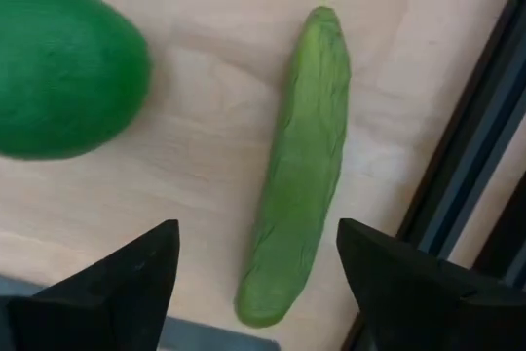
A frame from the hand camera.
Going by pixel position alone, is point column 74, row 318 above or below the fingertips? below
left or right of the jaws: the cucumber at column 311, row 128 right
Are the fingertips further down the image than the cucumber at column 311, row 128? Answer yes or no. yes
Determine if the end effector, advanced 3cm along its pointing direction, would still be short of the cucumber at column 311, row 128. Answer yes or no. yes
